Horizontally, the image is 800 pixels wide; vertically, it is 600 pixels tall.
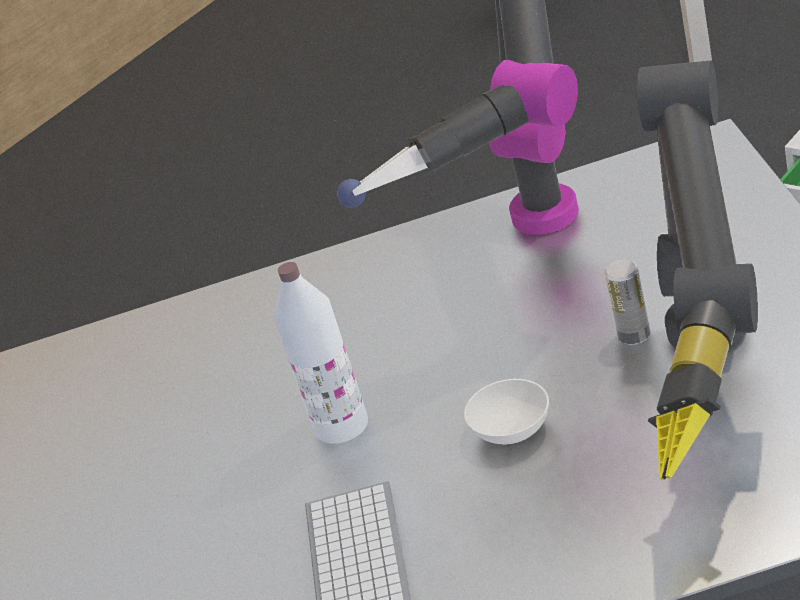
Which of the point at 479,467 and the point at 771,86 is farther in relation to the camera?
the point at 771,86

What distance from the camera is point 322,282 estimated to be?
9.590 feet

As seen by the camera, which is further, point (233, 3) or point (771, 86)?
point (233, 3)

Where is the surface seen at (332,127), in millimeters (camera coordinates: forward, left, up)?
(5137, 212, 542)

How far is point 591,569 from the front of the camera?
7.262 feet

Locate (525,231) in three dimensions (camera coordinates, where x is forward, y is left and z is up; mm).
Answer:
(2883, -221, 121)

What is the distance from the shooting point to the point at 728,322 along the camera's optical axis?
7.288ft

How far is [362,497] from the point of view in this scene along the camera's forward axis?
2416 millimetres

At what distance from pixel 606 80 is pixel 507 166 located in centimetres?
49.6

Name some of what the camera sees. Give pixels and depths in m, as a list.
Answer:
- bottle (318, 358): 2.457 m
- bowl (507, 410): 2.510 m

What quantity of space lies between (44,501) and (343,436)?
1.630 feet

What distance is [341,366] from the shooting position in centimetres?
248.8

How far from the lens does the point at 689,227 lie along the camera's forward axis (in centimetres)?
229.0

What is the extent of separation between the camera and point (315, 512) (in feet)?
7.916

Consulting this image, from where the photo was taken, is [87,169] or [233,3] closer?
[87,169]

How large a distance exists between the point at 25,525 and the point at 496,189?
231.6 centimetres

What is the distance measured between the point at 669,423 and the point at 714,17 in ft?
10.393

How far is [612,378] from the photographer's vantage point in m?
2.521
